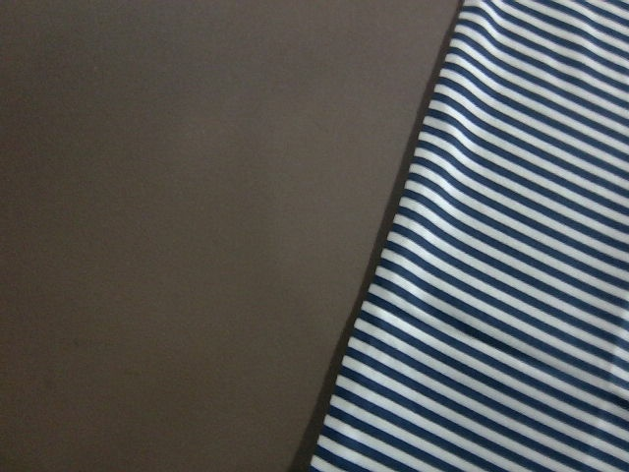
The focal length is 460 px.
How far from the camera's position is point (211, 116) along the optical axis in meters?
0.167

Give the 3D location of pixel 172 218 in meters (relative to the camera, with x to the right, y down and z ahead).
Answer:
(-0.050, -0.007, 0.161)

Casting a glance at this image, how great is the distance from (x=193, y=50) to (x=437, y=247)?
115 millimetres

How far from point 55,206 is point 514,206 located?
163 mm

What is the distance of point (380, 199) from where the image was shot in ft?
0.534

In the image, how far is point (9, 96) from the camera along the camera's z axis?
6.63 inches

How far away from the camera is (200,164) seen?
16.4 cm

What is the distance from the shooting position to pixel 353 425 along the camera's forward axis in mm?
146

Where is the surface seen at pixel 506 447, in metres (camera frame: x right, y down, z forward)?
(0.062, 0.068, 0.148)

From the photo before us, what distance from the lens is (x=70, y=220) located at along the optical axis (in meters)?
0.161

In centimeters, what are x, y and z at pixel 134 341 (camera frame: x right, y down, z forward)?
(-6.1, 3.5, 15.4)

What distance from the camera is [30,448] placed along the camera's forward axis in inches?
5.85

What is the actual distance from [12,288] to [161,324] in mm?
54

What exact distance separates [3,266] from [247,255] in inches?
3.34

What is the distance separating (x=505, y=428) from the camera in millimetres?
149

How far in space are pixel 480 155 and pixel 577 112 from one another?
4.0 centimetres

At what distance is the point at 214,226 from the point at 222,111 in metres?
0.043

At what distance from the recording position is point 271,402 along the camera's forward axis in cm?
15.2
